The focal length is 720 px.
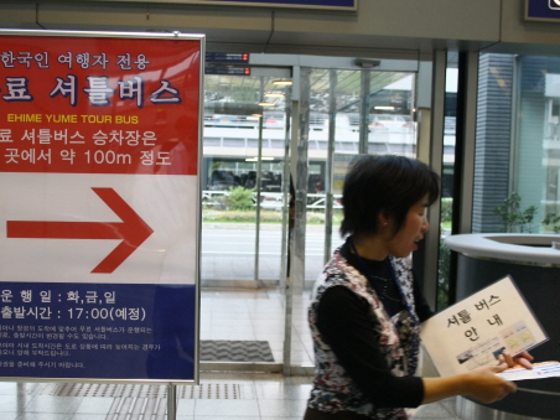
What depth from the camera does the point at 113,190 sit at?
2.18m

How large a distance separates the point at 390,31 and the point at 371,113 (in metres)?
0.93

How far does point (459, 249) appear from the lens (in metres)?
4.46

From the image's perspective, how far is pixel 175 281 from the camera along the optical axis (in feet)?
7.26

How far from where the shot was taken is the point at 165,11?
4672mm

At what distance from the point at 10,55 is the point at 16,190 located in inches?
16.2

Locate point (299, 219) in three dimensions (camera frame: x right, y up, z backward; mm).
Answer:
(150, -78, -5613)

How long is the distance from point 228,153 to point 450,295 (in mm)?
3166

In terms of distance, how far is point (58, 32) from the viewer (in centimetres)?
218

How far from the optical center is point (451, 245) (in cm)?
458

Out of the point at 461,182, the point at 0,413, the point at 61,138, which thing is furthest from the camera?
the point at 461,182

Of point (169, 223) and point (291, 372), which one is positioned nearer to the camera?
point (169, 223)

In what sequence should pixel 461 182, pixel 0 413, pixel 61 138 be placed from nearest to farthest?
pixel 61 138 < pixel 0 413 < pixel 461 182

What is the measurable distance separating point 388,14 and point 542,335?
135 inches

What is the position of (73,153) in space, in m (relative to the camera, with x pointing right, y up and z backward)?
(-0.63, 0.17, -2.18)

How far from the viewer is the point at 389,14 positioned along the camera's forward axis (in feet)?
15.7

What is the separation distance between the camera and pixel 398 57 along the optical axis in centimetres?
540

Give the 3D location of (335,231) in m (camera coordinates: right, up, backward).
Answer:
(0.47, -0.18, -6.16)

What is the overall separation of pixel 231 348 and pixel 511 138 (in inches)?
112

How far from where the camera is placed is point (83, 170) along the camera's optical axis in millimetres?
2178

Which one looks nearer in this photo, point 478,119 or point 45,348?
point 45,348

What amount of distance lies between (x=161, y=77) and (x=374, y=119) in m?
3.60

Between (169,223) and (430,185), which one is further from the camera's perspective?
(169,223)
